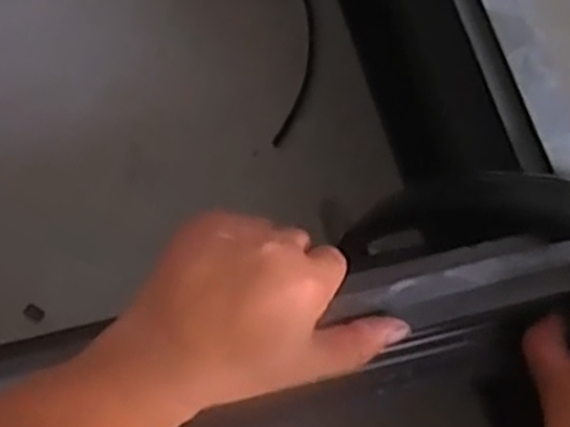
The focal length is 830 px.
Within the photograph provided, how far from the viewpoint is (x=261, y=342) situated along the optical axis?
39.1cm

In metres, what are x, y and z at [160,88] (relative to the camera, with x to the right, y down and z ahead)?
(-0.137, -0.138, 0.903)

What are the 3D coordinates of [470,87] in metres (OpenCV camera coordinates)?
(0.113, -0.077, 0.503)

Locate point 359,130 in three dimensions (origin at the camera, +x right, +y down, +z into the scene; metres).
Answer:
(0.080, -0.090, 0.890)

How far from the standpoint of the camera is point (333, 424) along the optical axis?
785 millimetres

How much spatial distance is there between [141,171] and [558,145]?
1.712ft

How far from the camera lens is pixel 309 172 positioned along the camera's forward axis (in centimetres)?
88.7

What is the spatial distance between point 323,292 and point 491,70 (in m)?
0.18

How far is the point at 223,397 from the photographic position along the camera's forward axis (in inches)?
15.27

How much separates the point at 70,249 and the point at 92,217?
41 mm

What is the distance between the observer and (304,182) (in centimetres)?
88.5

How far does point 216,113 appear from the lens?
2.964 ft

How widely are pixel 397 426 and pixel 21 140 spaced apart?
0.49m

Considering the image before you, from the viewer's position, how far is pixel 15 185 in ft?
2.86

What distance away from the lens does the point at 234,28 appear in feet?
3.06

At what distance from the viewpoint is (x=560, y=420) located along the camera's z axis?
405mm
